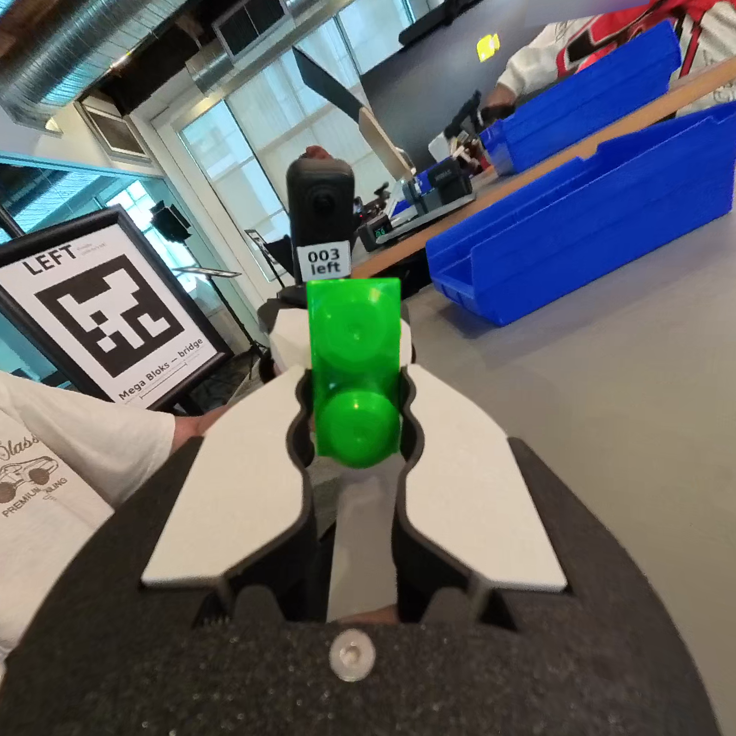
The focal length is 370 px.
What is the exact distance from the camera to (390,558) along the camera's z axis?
0.231 m

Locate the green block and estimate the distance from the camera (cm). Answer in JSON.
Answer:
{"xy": [357, 376], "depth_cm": 11.3}

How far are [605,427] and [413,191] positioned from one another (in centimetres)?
73.7

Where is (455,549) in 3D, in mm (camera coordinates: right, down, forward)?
(16, 33, 65)

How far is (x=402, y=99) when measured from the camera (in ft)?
11.505

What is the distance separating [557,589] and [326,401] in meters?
0.079

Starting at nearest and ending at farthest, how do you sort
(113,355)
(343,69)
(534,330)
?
(534,330) → (113,355) → (343,69)

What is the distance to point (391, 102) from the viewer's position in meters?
3.519

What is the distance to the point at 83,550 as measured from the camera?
0.062 metres

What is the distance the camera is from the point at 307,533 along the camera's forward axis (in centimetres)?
7.1

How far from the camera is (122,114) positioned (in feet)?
13.841

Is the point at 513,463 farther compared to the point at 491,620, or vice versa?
the point at 513,463

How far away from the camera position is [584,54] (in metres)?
1.058

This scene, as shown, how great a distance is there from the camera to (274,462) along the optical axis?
3.27 inches

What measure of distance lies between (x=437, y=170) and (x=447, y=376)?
0.685 meters

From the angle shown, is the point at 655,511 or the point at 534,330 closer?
the point at 655,511

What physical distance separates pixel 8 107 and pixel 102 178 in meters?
1.243

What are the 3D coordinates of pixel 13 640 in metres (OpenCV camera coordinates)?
(-0.271, 0.210, 0.259)
